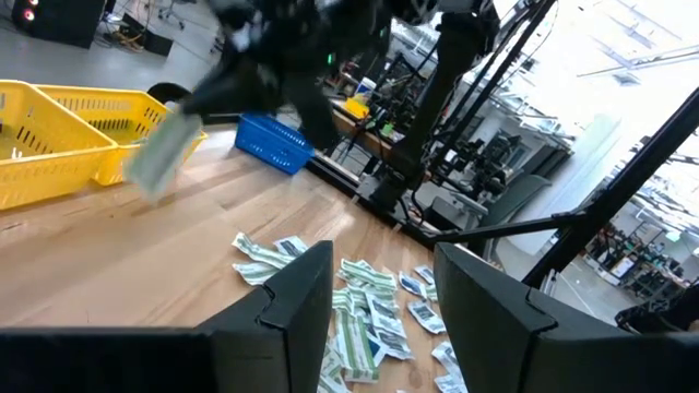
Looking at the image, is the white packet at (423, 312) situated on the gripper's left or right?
Going by the photo, right.
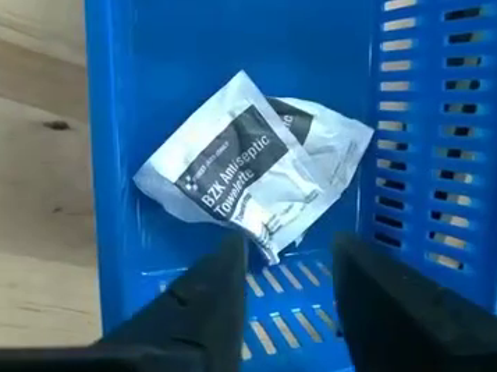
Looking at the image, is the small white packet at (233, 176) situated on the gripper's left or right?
Going by the photo, left.
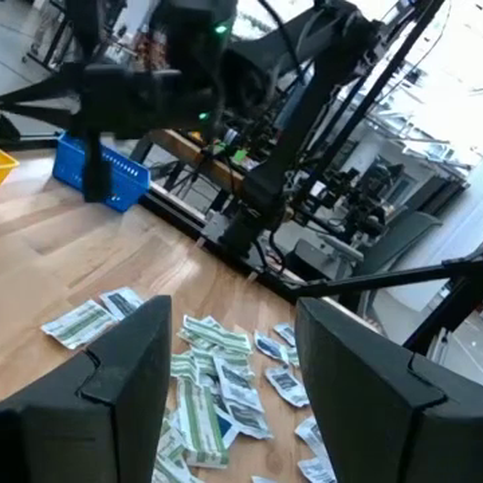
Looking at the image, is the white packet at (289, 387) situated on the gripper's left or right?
Going by the photo, right.
